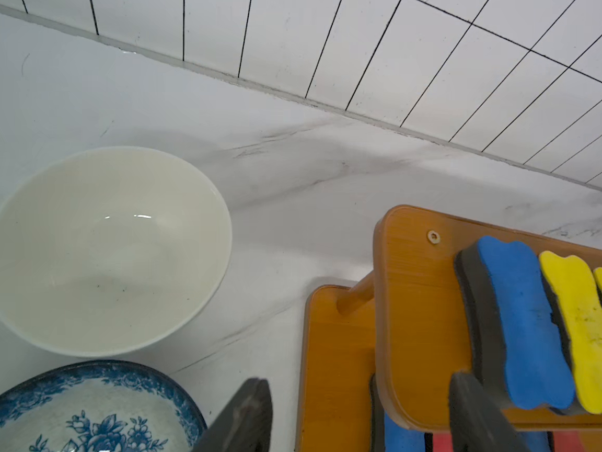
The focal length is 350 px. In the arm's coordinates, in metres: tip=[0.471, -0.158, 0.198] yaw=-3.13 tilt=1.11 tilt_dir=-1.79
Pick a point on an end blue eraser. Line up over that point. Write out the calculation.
End blue eraser: pixel (520, 325)
Spot straight below the gripper: (237, 420)
Gap right in the image ~ 0.089 m
Gap up in the image ~ 0.028 m
Image right, in the arm's axes = (cos(yaw), sin(yaw)) = (cos(-3.13), sin(-3.13)) = (-1.000, -0.012)
Image up, in the arm's axes = (-sin(yaw), cos(yaw)) = (0.012, -1.000)
Move = gap right * image right + gap up * image up = 0.089 * (-1.000, -0.012) + 0.028 * (0.012, -1.000) = (-0.089, -0.029) m
Target = tip + move = (0.471, -0.158) + (-0.089, -0.029) = (0.382, -0.187) m
Distance to move = sqrt((-0.089)**2 + (-0.029)**2) = 0.094 m
Lined up before the move (within 0.02 m)? 0.094 >= 0.02, so no
